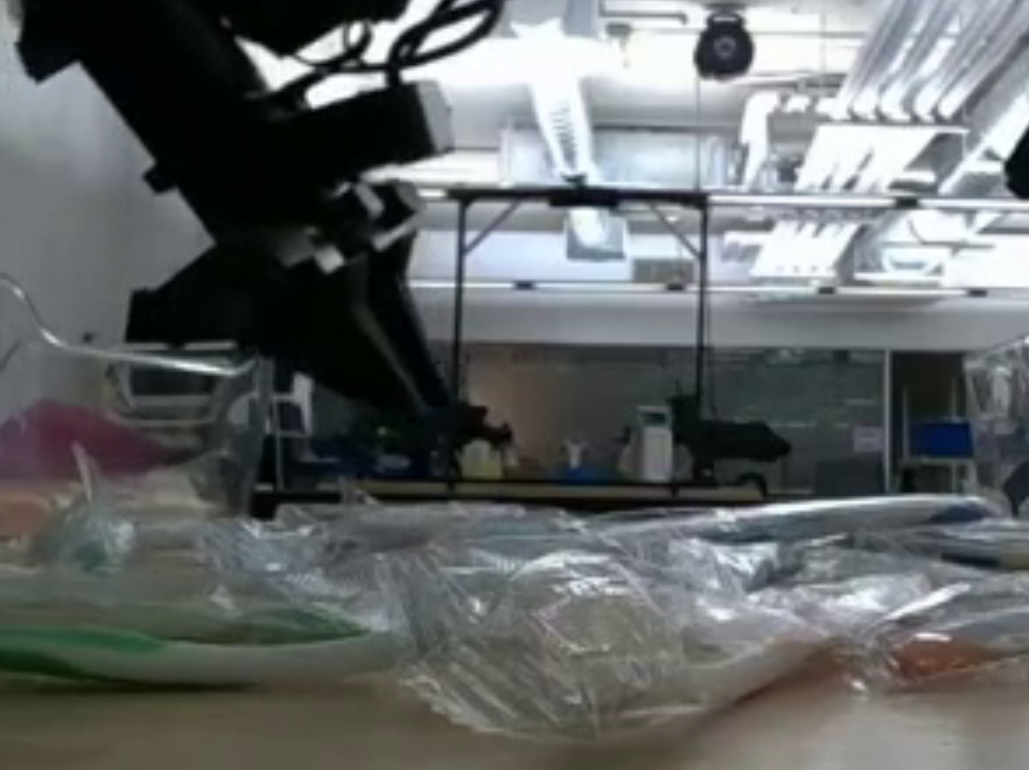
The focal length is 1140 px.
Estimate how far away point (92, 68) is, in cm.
45.1
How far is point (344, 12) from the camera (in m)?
0.488
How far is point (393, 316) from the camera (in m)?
0.511
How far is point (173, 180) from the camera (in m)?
0.459
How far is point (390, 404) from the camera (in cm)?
47.8
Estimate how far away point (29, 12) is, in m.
0.440
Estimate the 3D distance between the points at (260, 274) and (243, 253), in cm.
0.9
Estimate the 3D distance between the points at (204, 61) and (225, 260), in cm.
10.6
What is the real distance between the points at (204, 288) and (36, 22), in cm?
13.8
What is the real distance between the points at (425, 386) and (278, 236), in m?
0.131
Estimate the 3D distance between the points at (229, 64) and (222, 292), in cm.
11.4
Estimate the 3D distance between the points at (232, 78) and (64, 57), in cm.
7.1
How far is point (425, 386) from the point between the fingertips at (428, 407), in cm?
1.7
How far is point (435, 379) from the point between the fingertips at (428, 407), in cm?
1.7
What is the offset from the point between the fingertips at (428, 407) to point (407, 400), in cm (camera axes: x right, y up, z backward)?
-0.4, 0.4, 2.3
